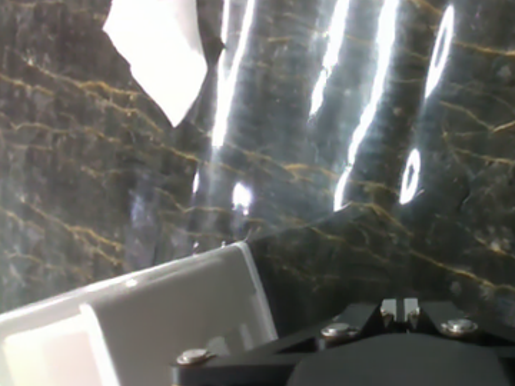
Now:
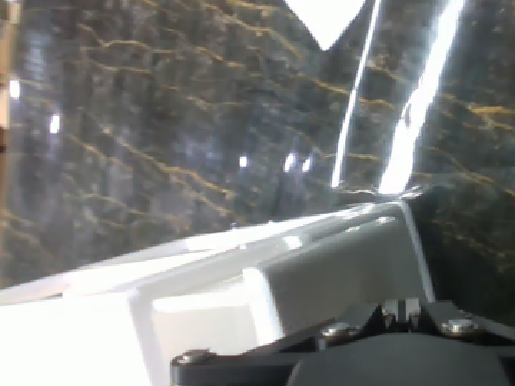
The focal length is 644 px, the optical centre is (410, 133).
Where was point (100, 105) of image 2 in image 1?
[16, 178]
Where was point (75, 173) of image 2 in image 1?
[0, 237]
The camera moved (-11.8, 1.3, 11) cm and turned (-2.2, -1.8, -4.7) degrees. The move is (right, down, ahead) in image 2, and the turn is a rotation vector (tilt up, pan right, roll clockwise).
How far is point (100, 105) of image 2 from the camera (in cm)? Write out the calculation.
Match in image 1: (16, 178)
Lens distortion: small
Corrected for the turn = (16, 178) rotated by (2.2, 1.8, 4.7) degrees = (42, 122)
Parallax in x = 42 − 100 = -58 px
Pixels from centre = 42 − 410 = -368 px
Depth = (focal length × move right − pixels from centre × move ahead) ÷ parallax = (644 × (-11.8) − (-368) × 11) ÷ (-58) = (-7599.2 − (-4048)) ÷ (-58) = -3551.2 ÷ (-58) = 61.2 cm
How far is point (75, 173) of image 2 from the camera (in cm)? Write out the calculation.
Match in image 1: (0, 237)
Lens distortion: small
Corrected for the turn = (0, 237) rotated by (2.2, 1.8, 4.7) degrees = (24, 178)
Parallax in x = 24 − 75 = -51 px
Pixels from centre = 24 − 410 = -386 px
Depth = (focal length × move right − pixels from centre × move ahead) ÷ parallax = (644 × (-11.8) − (-386) × 11) ÷ (-51) = (-7599.2 − (-4246)) ÷ (-51) = -3353.2 ÷ (-51) = 65.7 cm
